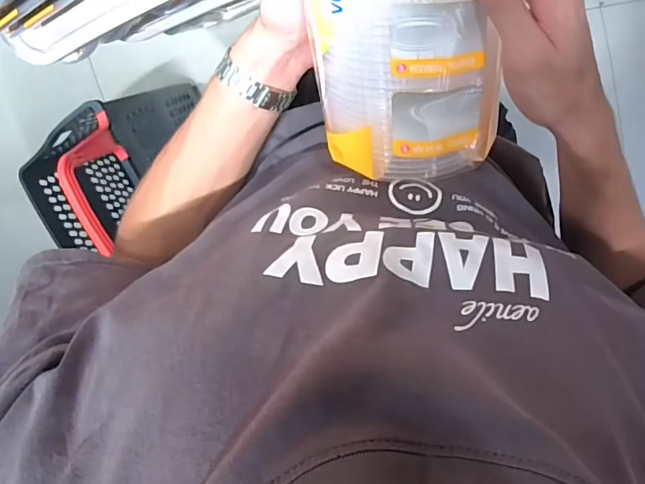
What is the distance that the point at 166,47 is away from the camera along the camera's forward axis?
1464 mm

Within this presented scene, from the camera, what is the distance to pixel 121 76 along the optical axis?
157.0 cm

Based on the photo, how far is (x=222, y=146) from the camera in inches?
13.71

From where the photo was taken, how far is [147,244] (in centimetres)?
37.9

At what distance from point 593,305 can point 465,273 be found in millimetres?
69

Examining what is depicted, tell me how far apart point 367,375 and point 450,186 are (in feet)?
0.583

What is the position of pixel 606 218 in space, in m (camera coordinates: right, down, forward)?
(0.197, -0.013, 0.296)

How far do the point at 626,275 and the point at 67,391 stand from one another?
387 mm

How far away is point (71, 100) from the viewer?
65.39 inches

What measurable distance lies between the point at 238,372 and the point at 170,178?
0.218 metres

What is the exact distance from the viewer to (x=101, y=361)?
0.669 feet

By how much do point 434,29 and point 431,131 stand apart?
0.060 m

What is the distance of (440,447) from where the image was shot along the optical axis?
16.3 centimetres

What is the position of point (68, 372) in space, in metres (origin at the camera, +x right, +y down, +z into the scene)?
(-0.121, 0.063, 0.201)

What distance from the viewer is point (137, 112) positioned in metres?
1.076

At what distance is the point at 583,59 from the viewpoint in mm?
218

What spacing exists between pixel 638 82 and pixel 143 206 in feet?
5.182

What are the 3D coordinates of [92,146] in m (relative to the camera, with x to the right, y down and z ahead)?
(-0.424, -0.165, 0.803)
